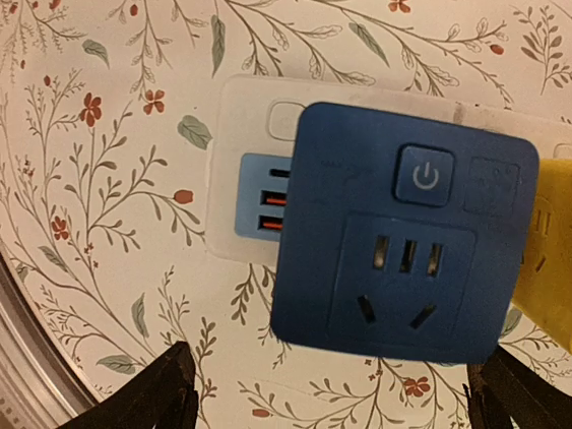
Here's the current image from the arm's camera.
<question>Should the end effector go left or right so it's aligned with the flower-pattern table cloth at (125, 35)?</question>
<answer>left</answer>
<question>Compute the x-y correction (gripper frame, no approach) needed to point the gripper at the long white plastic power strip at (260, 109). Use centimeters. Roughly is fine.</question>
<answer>left: 3 cm; up: 6 cm</answer>
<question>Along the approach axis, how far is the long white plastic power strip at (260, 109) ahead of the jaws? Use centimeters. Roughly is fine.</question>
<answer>roughly 7 cm</answer>
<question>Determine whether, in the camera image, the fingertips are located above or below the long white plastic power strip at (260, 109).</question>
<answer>below</answer>
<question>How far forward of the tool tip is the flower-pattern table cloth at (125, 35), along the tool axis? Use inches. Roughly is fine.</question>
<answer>roughly 5 in</answer>
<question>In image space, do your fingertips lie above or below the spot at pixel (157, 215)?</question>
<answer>below</answer>
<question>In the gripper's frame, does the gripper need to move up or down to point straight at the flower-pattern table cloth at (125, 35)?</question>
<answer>up</answer>
